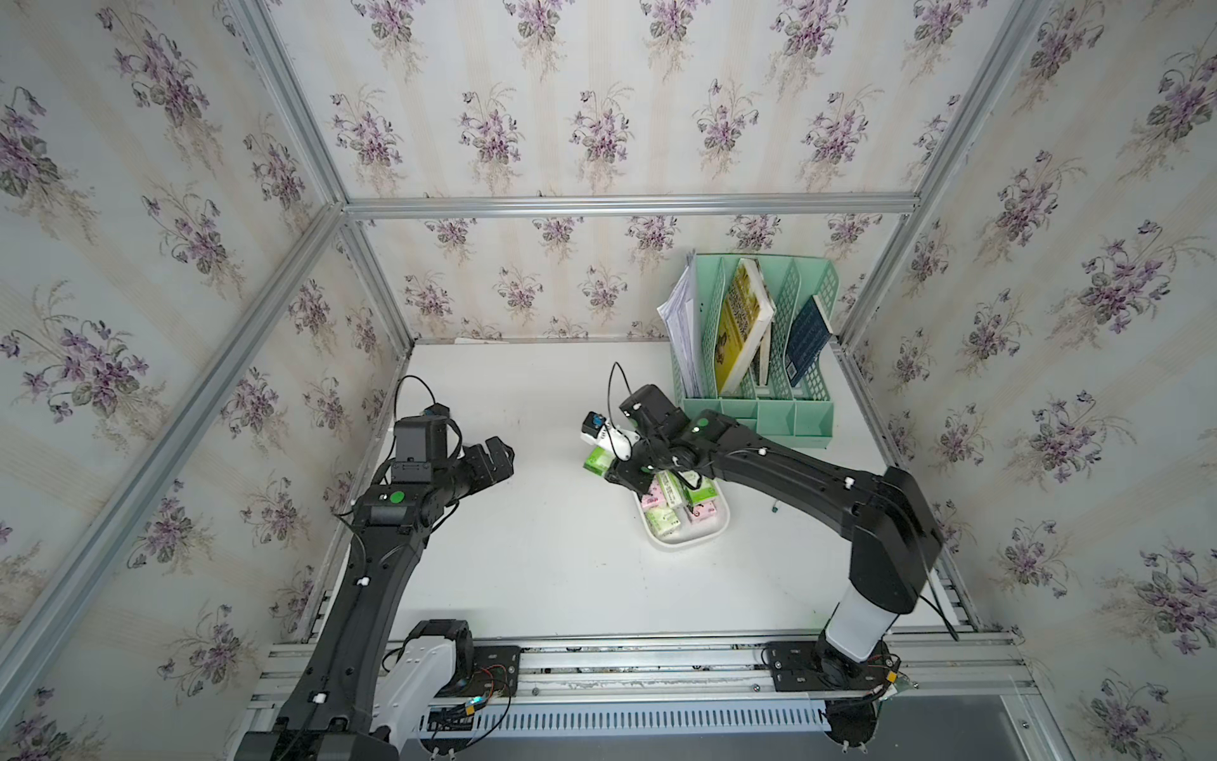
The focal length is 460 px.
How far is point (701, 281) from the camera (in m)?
1.066
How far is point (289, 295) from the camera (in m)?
0.774
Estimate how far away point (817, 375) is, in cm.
106.3
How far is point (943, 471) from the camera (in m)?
0.941
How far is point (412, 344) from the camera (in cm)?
124.3
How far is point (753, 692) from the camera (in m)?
0.734
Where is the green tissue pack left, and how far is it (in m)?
(662, 519), 0.885 m
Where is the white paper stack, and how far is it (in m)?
(679, 310), 0.879 m
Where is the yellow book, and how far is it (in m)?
(748, 309), 0.961 m
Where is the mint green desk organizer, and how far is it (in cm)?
(769, 396), 111.6 cm
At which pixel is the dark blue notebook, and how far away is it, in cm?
(810, 333), 106.1 cm
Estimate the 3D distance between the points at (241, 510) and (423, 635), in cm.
36.6
